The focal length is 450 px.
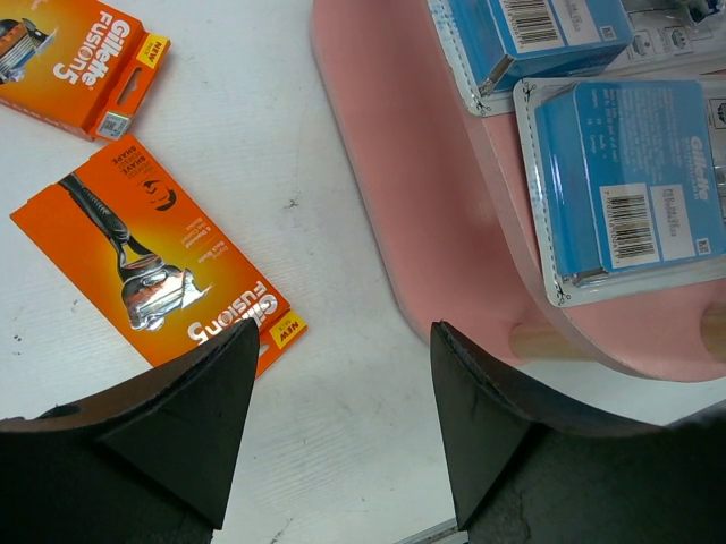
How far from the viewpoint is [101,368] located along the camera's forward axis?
319 mm

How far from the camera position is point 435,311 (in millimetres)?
362

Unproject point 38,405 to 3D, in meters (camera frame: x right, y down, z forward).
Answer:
(-0.224, 0.089, 0.306)

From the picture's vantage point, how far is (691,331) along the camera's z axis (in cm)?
21.3

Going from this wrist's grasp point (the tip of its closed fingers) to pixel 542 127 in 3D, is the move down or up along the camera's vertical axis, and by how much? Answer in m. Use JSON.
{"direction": "up", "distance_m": 0.083}

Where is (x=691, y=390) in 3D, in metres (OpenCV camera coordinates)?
(0.336, 0.115, 0.447)

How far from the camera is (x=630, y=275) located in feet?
0.645

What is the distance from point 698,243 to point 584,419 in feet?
0.556

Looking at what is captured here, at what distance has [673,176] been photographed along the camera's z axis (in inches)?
7.57

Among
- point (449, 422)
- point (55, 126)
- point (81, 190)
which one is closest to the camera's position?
point (449, 422)

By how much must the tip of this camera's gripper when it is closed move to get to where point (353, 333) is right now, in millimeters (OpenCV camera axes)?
(-1, 30, 219)

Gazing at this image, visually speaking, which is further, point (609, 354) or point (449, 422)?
point (609, 354)

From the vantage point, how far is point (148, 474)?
7.3 centimetres

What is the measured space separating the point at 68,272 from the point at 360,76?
271 millimetres

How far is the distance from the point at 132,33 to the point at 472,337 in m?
0.356

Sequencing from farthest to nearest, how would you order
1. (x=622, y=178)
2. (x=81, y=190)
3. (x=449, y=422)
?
(x=81, y=190) → (x=622, y=178) → (x=449, y=422)

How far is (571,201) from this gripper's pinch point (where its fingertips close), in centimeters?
11.1

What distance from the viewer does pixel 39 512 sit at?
0.175ft

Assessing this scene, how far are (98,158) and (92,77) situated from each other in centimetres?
6.3

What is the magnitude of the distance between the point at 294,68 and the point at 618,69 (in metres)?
0.264

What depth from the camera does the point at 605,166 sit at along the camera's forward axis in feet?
0.603

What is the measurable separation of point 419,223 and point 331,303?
98 millimetres

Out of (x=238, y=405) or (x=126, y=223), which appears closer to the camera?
(x=238, y=405)

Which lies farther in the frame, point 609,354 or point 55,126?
point 55,126

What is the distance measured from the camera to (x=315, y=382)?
13.98 inches

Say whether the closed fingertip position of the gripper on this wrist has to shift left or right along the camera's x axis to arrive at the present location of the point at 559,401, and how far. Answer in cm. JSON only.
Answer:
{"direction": "right", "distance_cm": 4.2}

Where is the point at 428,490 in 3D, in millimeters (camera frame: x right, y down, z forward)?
(56, 176, 365)
